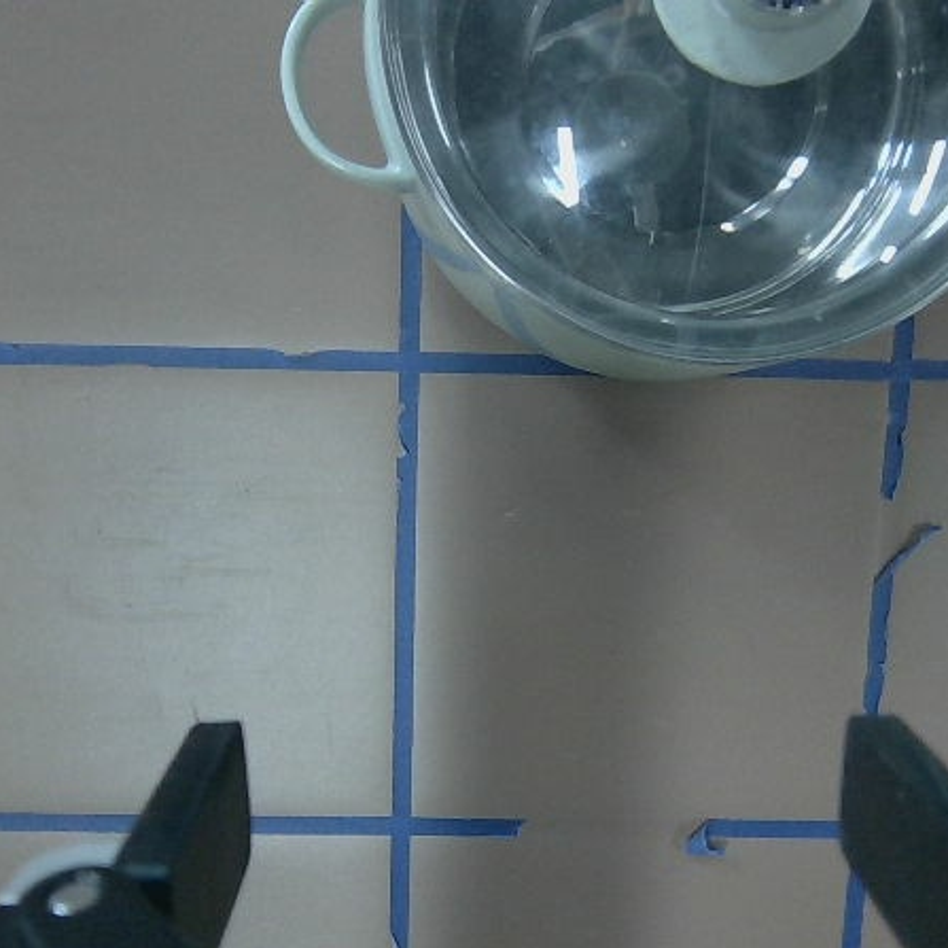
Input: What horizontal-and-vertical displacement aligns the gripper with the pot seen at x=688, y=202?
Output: 7.6 centimeters to the right; 11.1 centimeters up
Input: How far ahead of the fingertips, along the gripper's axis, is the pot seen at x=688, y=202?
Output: ~30.5 centimeters
